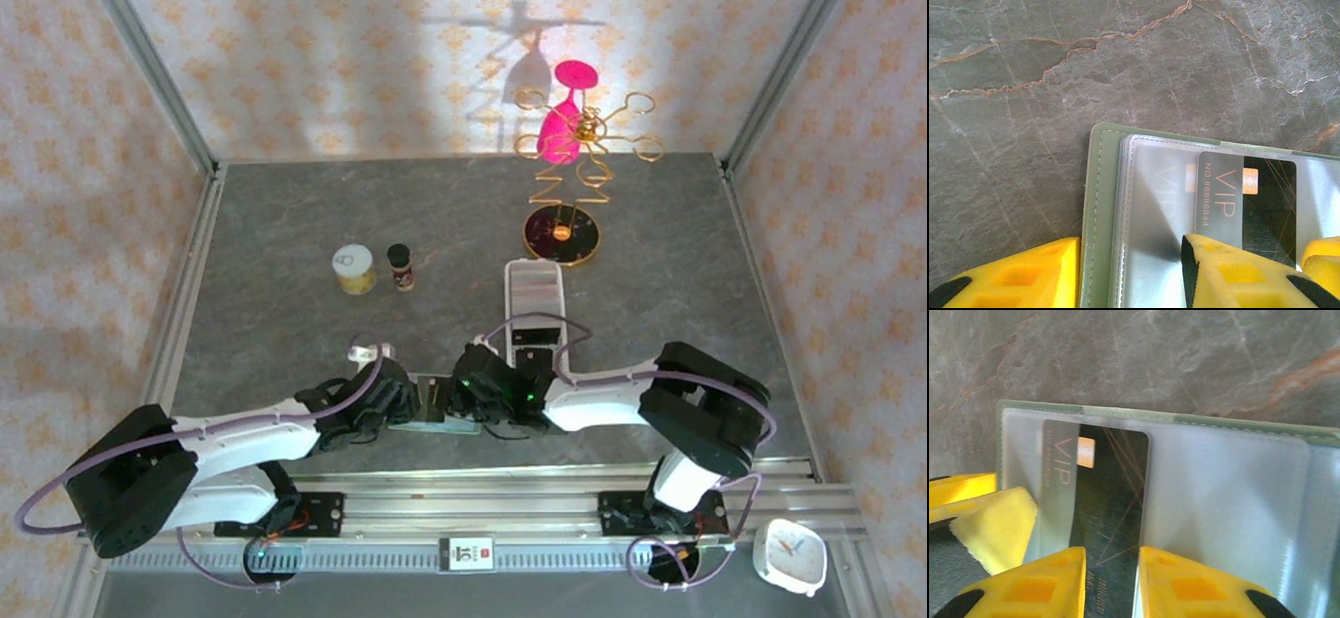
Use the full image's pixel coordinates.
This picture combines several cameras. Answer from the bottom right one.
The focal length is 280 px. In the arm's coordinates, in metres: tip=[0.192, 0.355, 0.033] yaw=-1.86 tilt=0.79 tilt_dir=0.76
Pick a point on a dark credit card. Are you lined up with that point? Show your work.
Dark credit card: at (1110, 493)
Spot straight below the gripper: (1130, 551)
Offset right in the picture ≈ -0.008 m
Offset up in the picture ≈ 0.021 m
Picture right, in the arm's axes = (cos(yaw), sin(yaw)) = (cos(-1.86), sin(-1.86)) = (-0.285, -0.958)
Picture up, in the arm's axes = (-sin(yaw), cos(yaw)) = (0.958, -0.285)
Move = offset right × picture right + offset up × picture up = -0.008 × (-0.285, -0.958) + 0.021 × (0.958, -0.285) = (0.022, 0.002) m
Target = tip + move = (0.192, 0.355) + (0.022, 0.002) = (0.214, 0.357) m
Length of the move = √(0.022² + 0.002²) = 0.022 m
Lined up (within 0.02 m)? 0.022 ≥ 0.02, so no
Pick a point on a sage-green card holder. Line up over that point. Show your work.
Sage-green card holder: at (1225, 422)
Spot straight below the gripper: (1130, 551)
Offset right in the picture ≈ 0.029 m
Offset up in the picture ≈ 0.045 m
Picture right, in the arm's axes = (cos(yaw), sin(yaw)) = (cos(-1.86), sin(-1.86)) = (-0.285, -0.958)
Picture up, in the arm's axes = (-sin(yaw), cos(yaw)) = (0.958, -0.285)
Move = offset right × picture right + offset up × picture up = 0.029 × (-0.285, -0.958) + 0.045 × (0.958, -0.285) = (0.035, -0.041) m
Target = tip + move = (0.192, 0.355) + (0.035, -0.041) = (0.227, 0.314) m
Length of the move = √(0.035² + (-0.041)²) = 0.054 m
Lined up before moving (within 0.02 m)? 0.054 ≥ 0.02, so no
